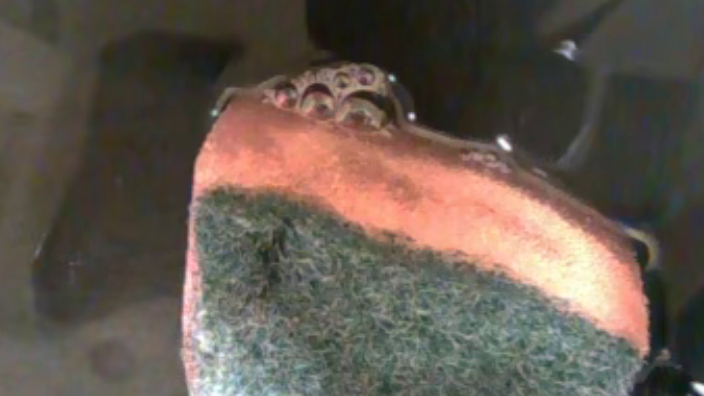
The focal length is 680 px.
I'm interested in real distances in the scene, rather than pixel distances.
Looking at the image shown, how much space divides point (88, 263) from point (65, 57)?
34 millimetres

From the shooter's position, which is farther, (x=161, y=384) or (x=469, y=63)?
(x=161, y=384)

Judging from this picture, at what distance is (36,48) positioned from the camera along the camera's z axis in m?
0.090

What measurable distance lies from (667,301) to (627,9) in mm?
43

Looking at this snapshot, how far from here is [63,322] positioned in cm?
11.1

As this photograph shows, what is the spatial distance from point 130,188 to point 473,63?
0.174 ft

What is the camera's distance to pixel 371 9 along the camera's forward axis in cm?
8.6

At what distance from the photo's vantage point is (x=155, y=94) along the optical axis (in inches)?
3.66

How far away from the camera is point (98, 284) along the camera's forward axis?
0.108m

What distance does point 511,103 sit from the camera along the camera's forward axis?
9.0cm

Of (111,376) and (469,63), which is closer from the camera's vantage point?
(469,63)

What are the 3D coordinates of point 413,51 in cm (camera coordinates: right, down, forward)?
(0.8, -1.9, 8.8)

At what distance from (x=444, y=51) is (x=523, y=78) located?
11 millimetres

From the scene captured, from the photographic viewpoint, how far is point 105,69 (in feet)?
0.300

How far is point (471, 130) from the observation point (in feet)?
0.303

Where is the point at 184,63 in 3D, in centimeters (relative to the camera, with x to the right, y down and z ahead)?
(-2.3, -1.8, 9.1)

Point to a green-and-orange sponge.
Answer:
(413,313)
